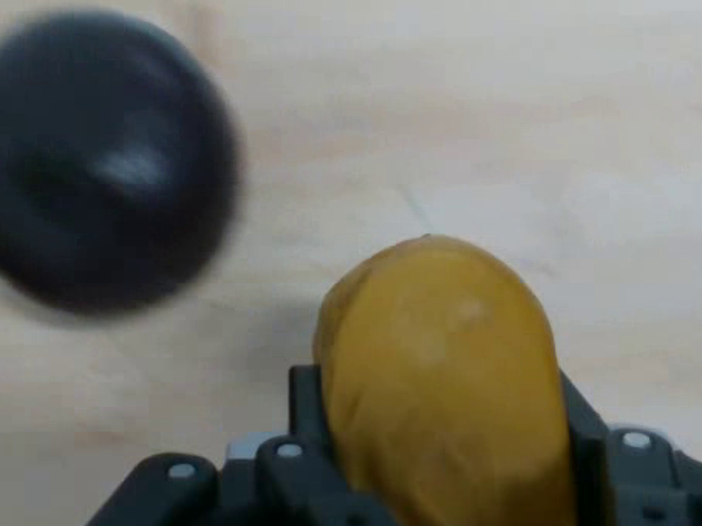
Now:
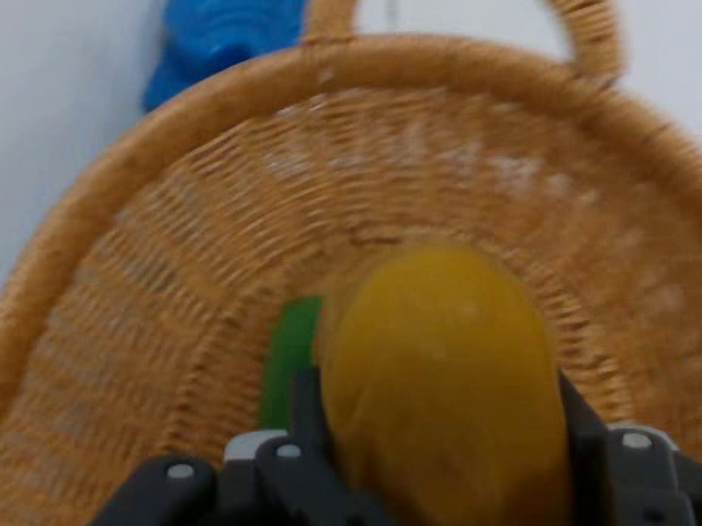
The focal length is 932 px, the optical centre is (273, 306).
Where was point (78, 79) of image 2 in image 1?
out of view
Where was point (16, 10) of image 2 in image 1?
out of view
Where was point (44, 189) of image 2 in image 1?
out of view
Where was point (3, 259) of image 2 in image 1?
out of view
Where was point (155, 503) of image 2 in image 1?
on the gripper
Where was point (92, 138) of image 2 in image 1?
out of view
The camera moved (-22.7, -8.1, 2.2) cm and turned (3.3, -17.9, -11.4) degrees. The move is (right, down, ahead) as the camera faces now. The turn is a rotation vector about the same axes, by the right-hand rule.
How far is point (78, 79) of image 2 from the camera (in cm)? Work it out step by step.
In image 1: out of view, so can't triangulate
Estimated depth: about 45.0 cm
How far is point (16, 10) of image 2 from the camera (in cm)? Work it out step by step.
In image 1: out of view, so can't triangulate
Estimated depth: about 47.8 cm
